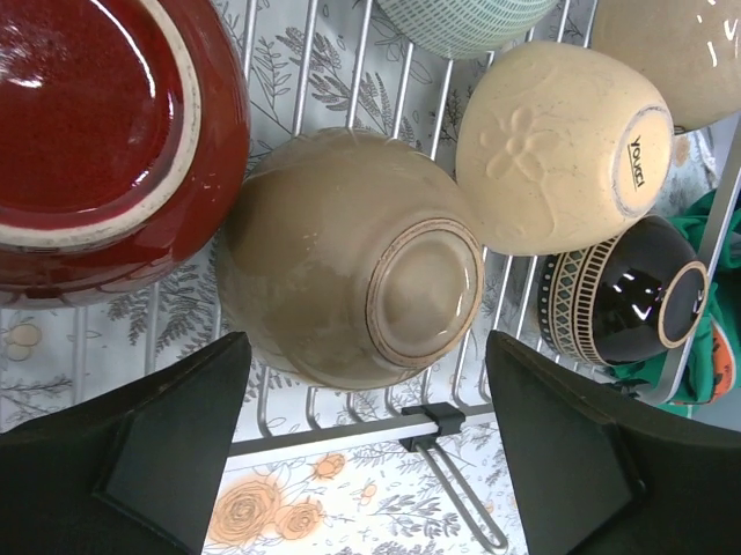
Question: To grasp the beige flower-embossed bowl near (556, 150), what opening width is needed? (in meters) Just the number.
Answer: 0.098

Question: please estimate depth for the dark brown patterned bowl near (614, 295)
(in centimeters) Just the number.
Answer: 25.7

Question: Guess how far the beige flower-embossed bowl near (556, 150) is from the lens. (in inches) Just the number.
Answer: 7.7

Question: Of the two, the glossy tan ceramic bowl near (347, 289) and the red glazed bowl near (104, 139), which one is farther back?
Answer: glossy tan ceramic bowl

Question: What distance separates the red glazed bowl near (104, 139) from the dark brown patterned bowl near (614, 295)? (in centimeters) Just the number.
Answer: 25.6

